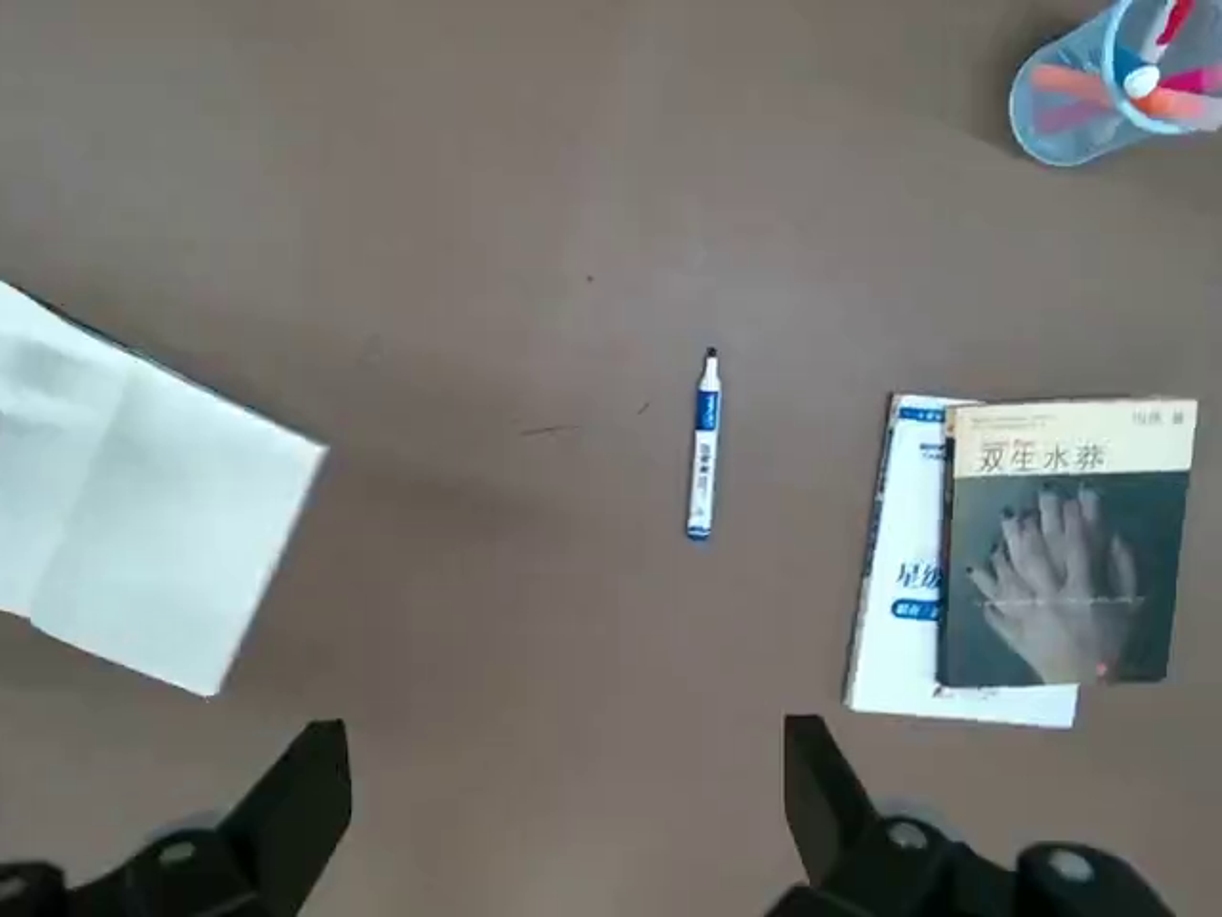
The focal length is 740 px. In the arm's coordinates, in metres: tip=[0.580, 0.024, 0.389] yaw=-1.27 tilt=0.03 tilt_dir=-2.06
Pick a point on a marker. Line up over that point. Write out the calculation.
Marker: at (711, 383)
Spot straight below the gripper: (592, 465)
Gap right in the picture ≈ 0.084 m
Gap up in the picture ≈ 0.058 m
Picture right, in the arm's axes = (cos(yaw), sin(yaw)) = (cos(-1.27), sin(-1.27)) = (0.296, -0.955)
Picture up, in the arm's axes = (-sin(yaw), cos(yaw)) = (0.955, 0.296)
Move = gap right * picture right + gap up * picture up = 0.084 * (0.296, -0.955) + 0.058 * (0.955, 0.296) = (0.080, -0.063) m
Target = tip + move = (0.580, 0.024) + (0.080, -0.063) = (0.660, -0.039) m
Length of the move = sqrt(0.080^2 + (-0.063)^2) = 0.102 m
Already lined up (within 0.02 m)? 0.102 >= 0.02, so no
